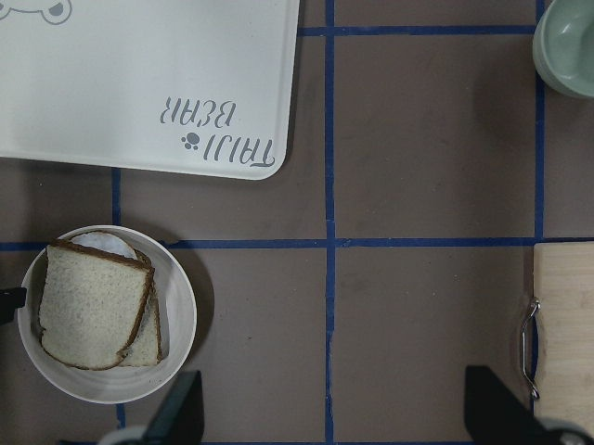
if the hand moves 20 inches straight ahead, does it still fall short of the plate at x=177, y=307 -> No.
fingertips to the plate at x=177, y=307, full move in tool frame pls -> 5.9 inches to the left / 2.9 inches down / 12.7 inches forward.
